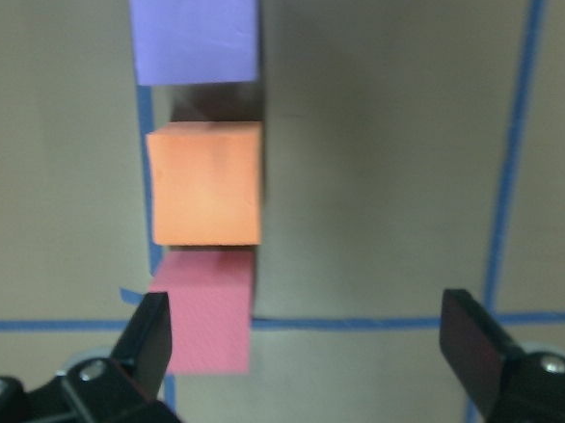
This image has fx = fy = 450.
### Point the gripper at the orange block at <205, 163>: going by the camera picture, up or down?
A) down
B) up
B

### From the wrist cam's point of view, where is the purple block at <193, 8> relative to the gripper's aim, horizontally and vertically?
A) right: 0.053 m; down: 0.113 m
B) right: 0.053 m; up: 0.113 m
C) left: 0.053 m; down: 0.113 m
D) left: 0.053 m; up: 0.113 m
D

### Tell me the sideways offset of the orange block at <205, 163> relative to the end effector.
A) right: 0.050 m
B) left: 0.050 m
B

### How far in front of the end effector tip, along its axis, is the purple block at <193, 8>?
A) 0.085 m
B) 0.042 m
A

